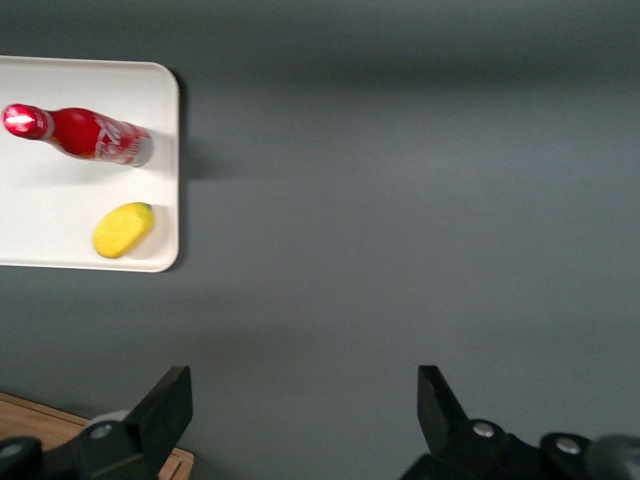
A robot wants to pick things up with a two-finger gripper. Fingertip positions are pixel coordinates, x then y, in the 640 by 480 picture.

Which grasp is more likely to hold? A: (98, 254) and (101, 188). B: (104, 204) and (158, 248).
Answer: B

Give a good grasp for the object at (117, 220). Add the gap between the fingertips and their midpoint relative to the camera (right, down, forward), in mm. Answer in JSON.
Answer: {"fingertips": [[121, 260], [132, 195]], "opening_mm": 86, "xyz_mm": [-252, -15, 490]}

